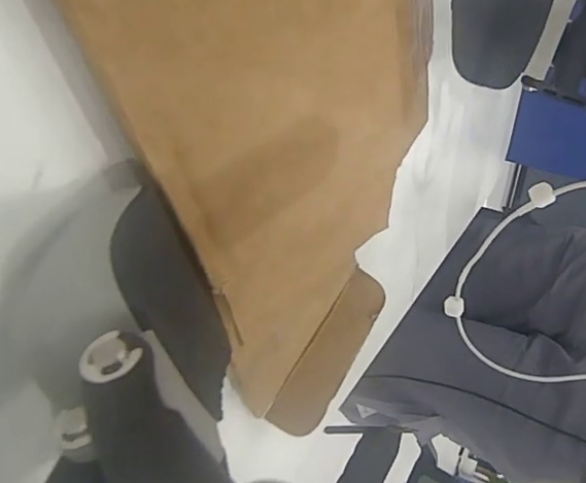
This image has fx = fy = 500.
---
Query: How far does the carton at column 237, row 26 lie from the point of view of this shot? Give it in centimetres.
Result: 10.4 cm
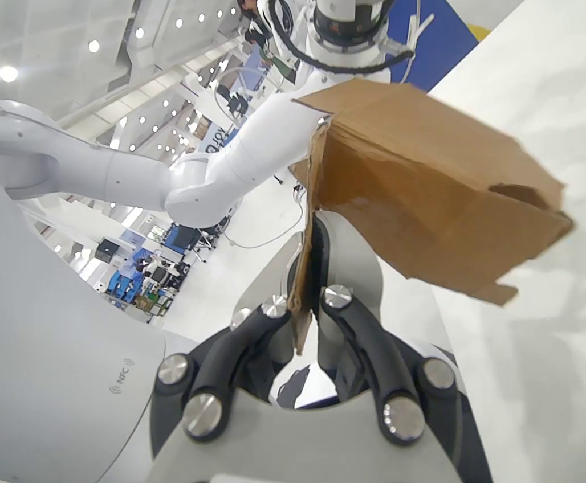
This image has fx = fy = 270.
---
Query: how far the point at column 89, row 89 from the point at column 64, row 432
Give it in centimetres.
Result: 651.6 cm
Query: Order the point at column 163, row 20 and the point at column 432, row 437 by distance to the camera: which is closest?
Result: the point at column 432, row 437
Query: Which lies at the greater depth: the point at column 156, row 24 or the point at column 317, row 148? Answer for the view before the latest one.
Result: the point at column 317, row 148
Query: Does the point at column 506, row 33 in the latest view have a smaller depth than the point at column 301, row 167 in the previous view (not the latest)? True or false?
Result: false
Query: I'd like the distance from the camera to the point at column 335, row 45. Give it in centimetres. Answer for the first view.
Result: 13.2 cm
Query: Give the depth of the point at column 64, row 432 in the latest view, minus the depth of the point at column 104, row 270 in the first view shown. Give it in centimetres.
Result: 16.5 cm
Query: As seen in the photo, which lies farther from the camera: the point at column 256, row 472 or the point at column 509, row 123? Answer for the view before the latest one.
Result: the point at column 509, row 123
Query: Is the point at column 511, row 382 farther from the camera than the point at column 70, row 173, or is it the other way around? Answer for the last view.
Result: the point at column 70, row 173
